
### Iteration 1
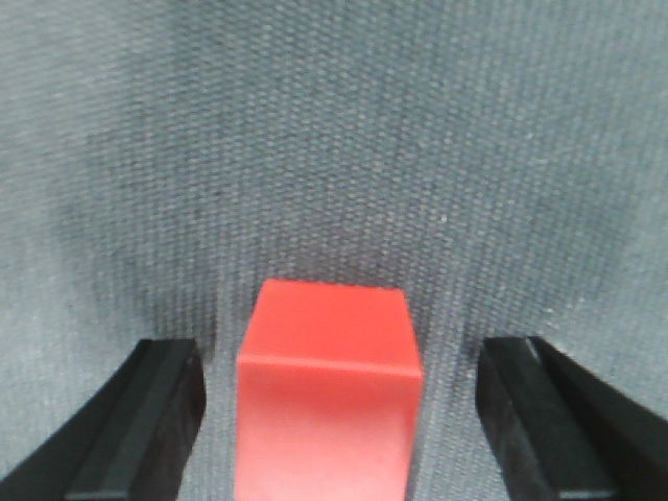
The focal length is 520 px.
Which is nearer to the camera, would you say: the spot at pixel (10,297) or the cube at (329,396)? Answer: The cube at (329,396) is the nearer one.
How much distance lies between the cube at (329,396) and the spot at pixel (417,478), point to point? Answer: Roughly 6.2 cm.
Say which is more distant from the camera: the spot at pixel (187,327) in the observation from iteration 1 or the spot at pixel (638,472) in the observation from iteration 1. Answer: It would be the spot at pixel (187,327) in the observation from iteration 1.

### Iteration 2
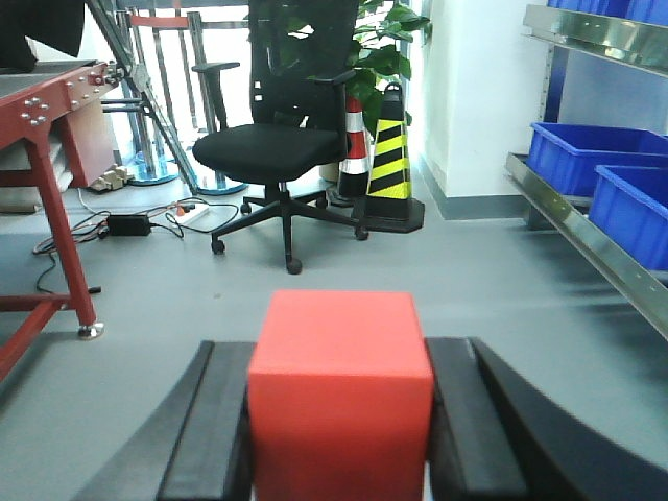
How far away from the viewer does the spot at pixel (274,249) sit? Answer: Looks like 213.5 cm.
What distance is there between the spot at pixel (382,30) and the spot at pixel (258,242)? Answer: It's about 113.0 cm.
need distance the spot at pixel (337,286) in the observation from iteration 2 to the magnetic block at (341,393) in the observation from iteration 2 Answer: That's roughly 181.2 cm.
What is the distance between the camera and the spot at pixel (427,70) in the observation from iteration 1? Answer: Somewhere near 10.7 cm.
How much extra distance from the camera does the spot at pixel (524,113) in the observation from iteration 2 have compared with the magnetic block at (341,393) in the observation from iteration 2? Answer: Roughly 200.9 cm.
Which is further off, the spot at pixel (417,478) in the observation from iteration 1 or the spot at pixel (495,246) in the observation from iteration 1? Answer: I think the spot at pixel (417,478) in the observation from iteration 1.
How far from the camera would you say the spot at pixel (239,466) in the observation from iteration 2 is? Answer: I'd estimate 7.7 cm.
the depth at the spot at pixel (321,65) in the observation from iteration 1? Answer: That's 10.8 cm.
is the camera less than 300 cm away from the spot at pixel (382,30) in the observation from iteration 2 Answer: yes
